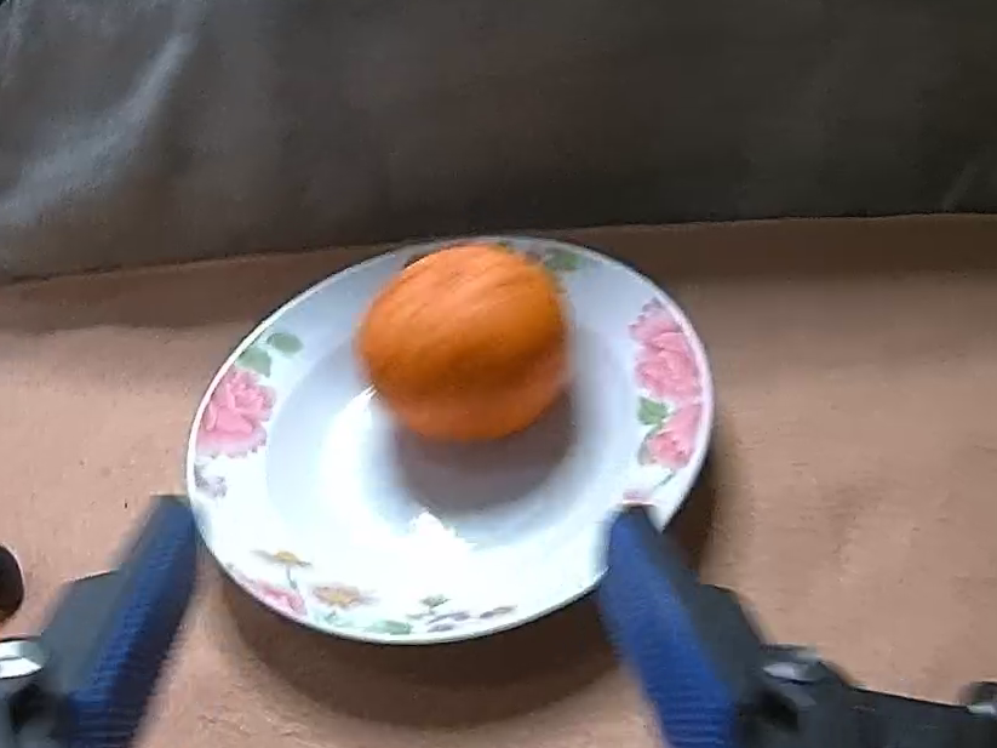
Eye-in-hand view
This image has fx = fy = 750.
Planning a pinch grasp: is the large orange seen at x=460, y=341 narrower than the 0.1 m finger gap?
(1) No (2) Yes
2
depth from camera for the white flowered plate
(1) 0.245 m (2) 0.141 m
1
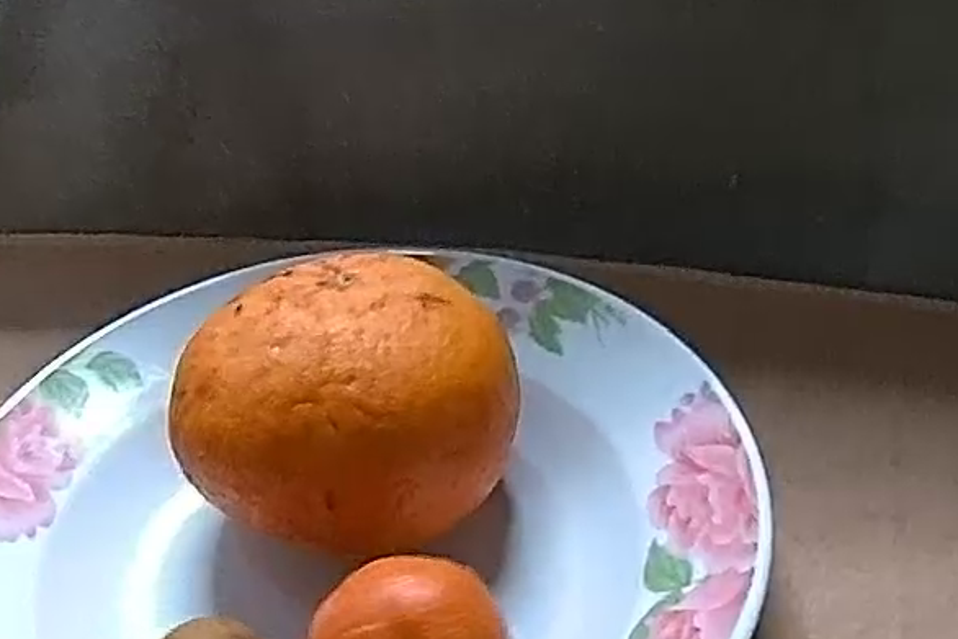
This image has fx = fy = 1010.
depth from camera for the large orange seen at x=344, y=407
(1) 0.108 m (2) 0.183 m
2
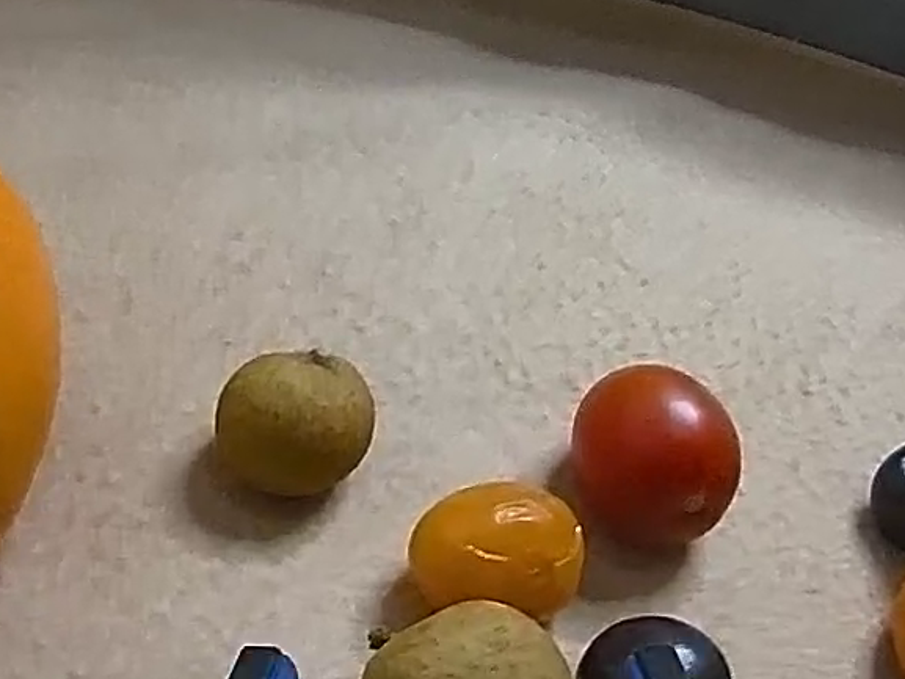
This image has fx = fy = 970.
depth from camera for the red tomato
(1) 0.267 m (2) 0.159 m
2
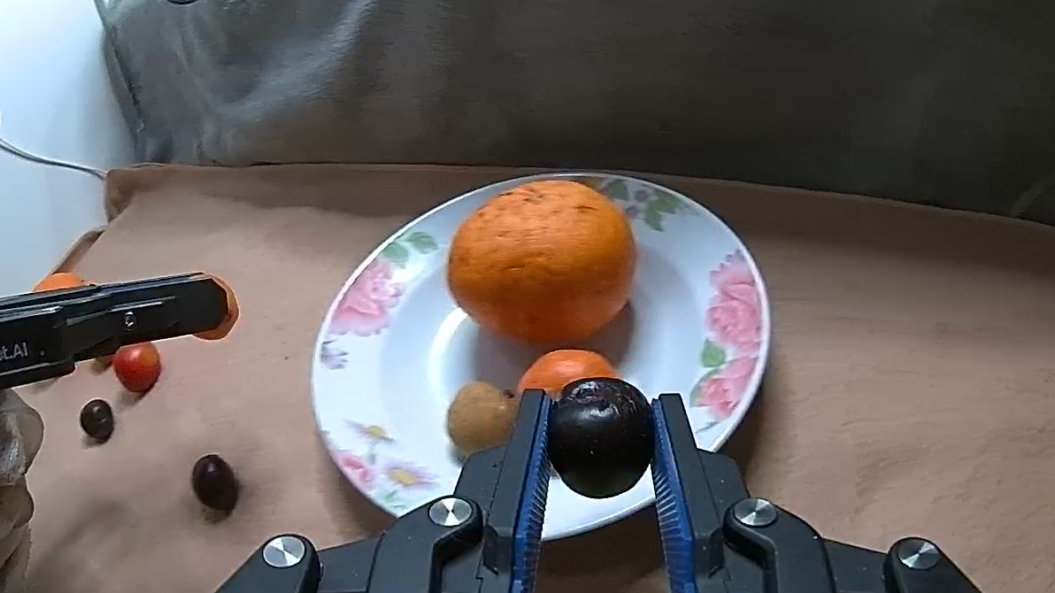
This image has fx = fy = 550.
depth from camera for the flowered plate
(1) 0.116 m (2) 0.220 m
2
